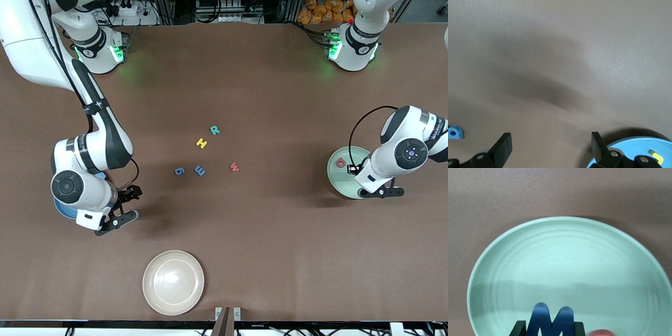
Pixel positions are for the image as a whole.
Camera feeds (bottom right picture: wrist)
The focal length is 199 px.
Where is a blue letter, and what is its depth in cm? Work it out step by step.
Location: (550, 325)
Edge pixels: (529, 322), (574, 328)
Size in the image = √((574 - 529)² + (328 - 322)²) = 45 px
Physical size ≈ 3.3 cm
Depth = focal length · physical size / size in the image = 199 · 3.3 / 45 = 14.6 cm
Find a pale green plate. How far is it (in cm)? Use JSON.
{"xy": [571, 240], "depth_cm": 18.5}
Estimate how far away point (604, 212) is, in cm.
17.8
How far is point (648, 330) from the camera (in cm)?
19.8
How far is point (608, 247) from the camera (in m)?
0.180
